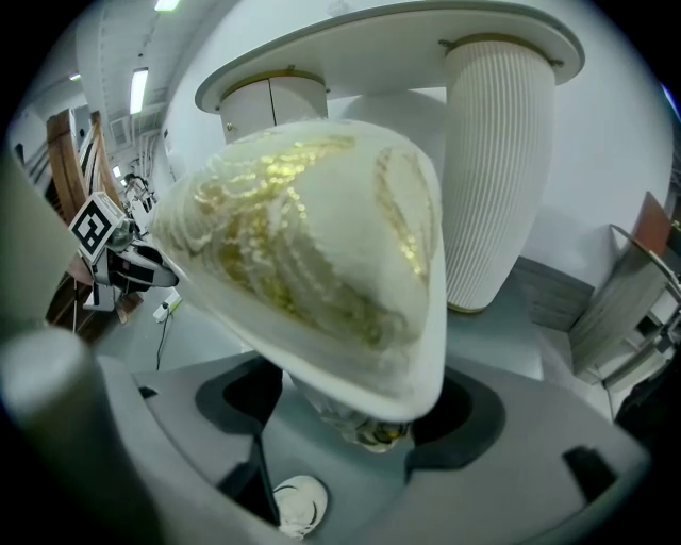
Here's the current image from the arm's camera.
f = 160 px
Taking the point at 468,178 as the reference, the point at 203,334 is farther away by 195 millimeters.
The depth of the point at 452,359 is 357 millimeters.
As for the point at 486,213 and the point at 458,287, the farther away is the point at 458,287.
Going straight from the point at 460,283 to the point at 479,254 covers 106 millimeters.
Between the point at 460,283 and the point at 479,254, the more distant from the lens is the point at 460,283.
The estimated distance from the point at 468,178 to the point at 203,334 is 949 millimeters.
